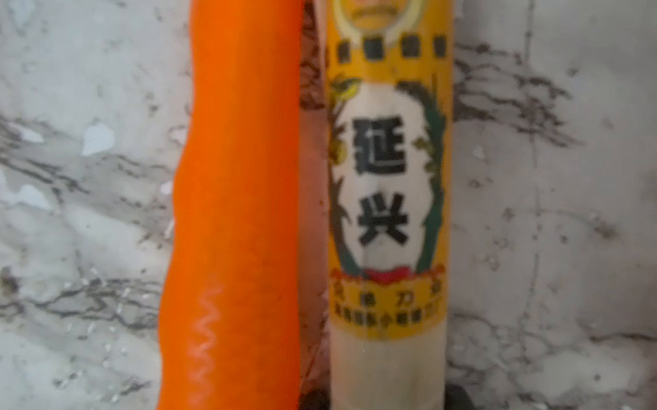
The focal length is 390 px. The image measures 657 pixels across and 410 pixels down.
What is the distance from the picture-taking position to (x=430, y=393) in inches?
2.90

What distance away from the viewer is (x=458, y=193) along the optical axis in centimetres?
8.2

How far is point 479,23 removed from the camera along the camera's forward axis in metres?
0.072

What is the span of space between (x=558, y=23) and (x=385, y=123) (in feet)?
0.140

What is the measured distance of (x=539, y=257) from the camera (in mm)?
84

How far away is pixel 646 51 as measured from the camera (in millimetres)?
70

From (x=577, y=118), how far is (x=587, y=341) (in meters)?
0.051

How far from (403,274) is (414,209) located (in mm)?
11

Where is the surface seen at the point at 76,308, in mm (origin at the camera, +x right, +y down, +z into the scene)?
(-56, 22, 97)

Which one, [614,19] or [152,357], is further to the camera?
[152,357]

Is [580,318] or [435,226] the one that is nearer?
[435,226]

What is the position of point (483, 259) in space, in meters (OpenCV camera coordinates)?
(0.035, 0.011, 0.086)

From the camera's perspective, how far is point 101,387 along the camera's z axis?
10.3 cm

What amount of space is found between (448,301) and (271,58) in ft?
0.204

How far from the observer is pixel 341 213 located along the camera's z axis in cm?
6.8

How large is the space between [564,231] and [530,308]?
0.062 feet

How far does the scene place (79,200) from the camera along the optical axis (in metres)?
0.090

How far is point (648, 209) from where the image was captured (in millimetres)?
79

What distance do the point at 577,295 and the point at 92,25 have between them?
11.5cm

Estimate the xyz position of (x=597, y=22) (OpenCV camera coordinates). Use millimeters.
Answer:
(53, -33, 70)

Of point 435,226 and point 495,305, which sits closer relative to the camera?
point 435,226
